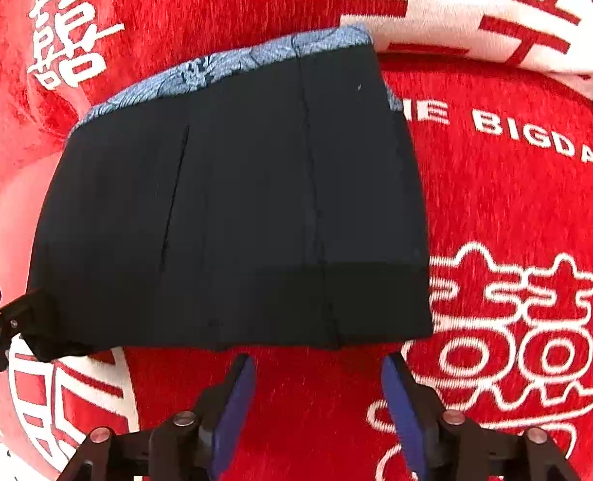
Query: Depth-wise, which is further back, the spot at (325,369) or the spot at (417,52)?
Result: The spot at (417,52)
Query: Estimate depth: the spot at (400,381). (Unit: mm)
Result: 86 mm
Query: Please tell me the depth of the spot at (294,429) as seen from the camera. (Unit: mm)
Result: 157 mm
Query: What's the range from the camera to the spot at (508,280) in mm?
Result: 158 mm
